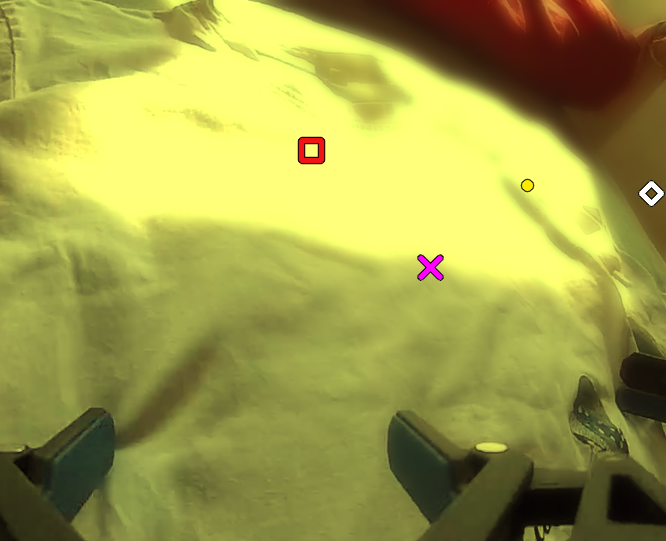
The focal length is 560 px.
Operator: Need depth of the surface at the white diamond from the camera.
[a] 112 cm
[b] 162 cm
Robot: b
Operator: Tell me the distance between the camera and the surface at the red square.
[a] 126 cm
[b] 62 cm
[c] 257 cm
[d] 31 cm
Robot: d
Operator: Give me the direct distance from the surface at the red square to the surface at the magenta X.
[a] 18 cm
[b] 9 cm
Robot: b
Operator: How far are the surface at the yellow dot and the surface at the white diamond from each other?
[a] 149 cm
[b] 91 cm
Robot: a
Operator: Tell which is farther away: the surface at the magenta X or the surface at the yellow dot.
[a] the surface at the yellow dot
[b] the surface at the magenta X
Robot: a
